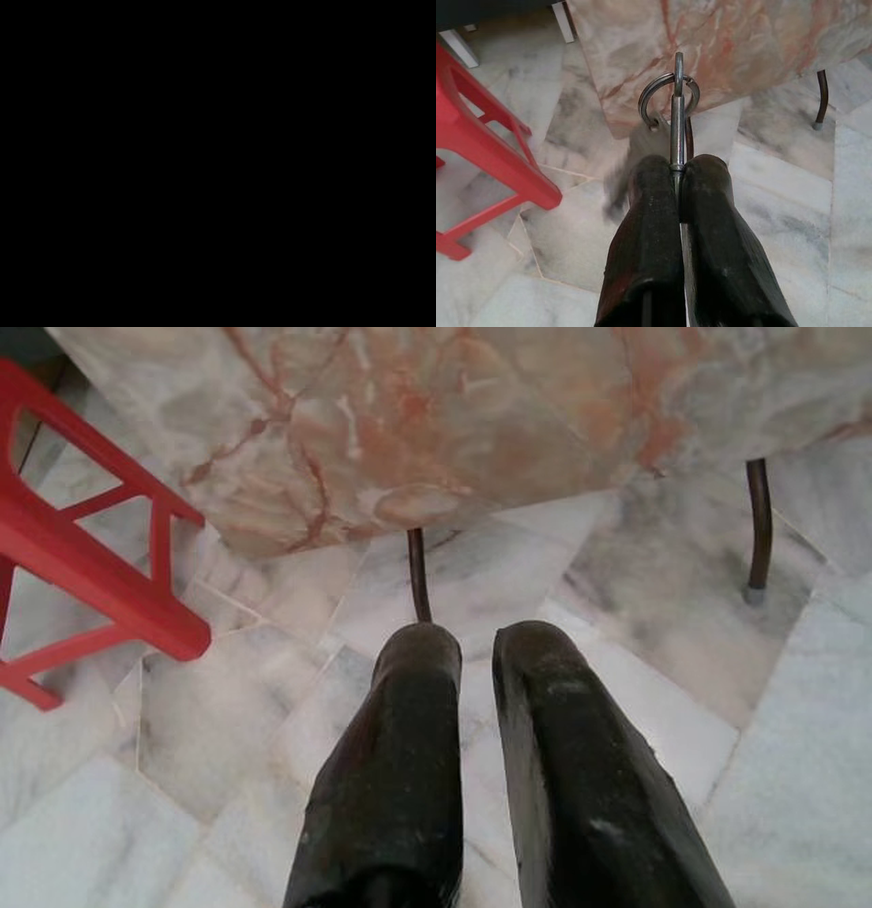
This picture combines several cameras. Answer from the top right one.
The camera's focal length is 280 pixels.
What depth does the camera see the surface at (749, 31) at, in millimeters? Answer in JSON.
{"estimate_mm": 527}

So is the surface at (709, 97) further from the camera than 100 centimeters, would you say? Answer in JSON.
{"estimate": false}

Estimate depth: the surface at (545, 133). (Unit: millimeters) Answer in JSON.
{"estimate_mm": 968}

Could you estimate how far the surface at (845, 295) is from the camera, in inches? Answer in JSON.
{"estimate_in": 27.6}

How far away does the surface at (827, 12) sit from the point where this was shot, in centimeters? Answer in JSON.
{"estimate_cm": 56.8}

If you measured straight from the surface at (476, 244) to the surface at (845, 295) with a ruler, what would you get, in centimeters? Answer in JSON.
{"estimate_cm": 101.9}

